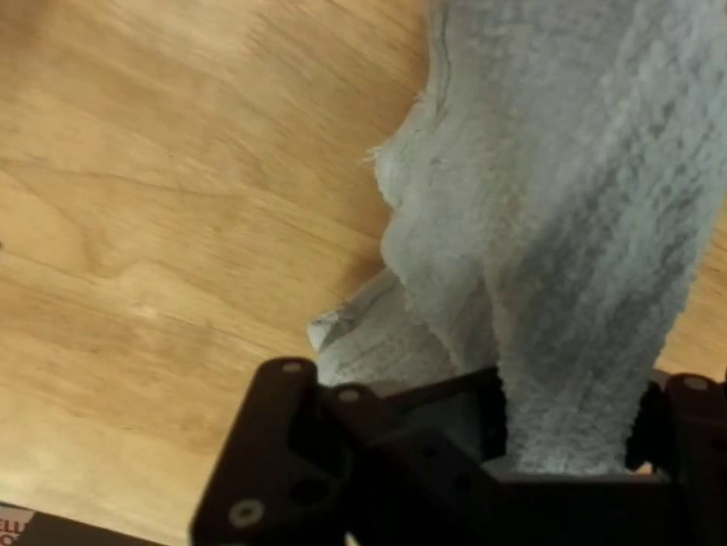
Question: Estimate how far from the lens the towel at 591,228 is. No need to be exact.
Answer: 11 cm.

Question: Find the distance between point 210,513 and the camera. No need to be exact.
Answer: 9 cm.

Question: When you look at this photo, can you tell me which of the two, point 524,188 or point 301,314, is positioned farther away from the camera that took it?
Answer: Point 301,314.

Question: How much extra depth does point 171,372 have over point 718,435? No need to be exact.
Answer: 20 cm.

Question: Range to point 622,495? No need to be exact.
Answer: 9 cm.

Question: Point 150,52 — depth? No need to be exact.
Answer: 23 cm.

Question: What distance is there between point 210,513 and the towel at 591,228? No need to be exact.
Answer: 9 cm.

